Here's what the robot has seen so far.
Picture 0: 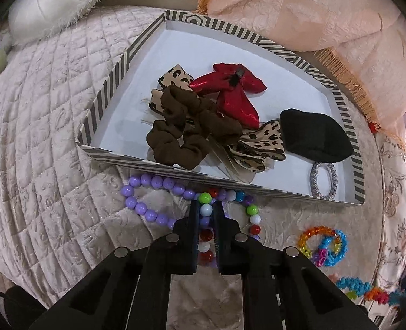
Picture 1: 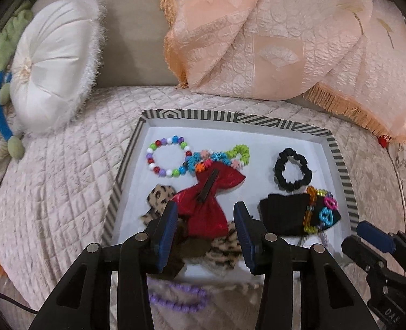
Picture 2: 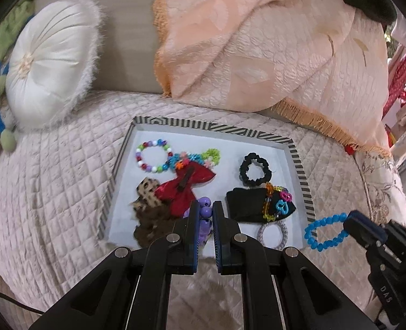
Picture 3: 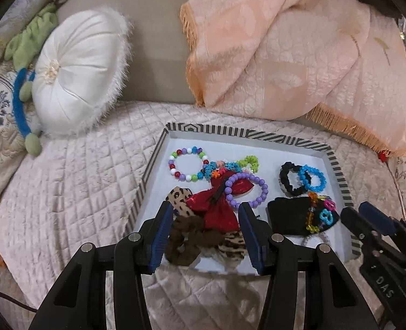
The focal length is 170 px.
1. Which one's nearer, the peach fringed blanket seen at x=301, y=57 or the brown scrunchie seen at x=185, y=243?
brown scrunchie
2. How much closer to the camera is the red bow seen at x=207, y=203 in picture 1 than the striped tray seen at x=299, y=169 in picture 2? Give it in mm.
119
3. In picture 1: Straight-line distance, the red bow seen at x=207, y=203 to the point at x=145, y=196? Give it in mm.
89
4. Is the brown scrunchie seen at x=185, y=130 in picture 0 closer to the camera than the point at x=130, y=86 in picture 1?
Yes
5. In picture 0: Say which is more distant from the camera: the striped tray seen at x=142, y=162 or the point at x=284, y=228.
point at x=284, y=228
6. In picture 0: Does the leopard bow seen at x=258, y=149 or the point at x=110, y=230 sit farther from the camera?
leopard bow seen at x=258, y=149
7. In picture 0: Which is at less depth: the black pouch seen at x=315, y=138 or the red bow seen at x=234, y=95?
red bow
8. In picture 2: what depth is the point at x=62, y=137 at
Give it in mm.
282
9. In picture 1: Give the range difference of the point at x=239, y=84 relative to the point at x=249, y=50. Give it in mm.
48
